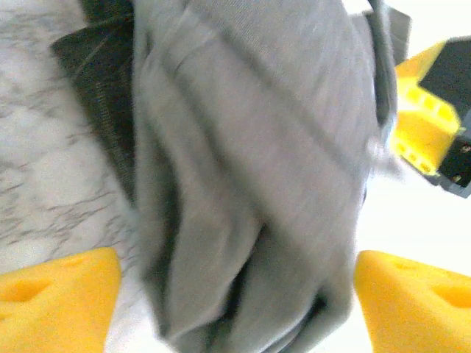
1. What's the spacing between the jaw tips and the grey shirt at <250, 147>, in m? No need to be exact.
0.04
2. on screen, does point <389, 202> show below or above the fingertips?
above
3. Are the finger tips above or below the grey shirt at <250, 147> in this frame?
below
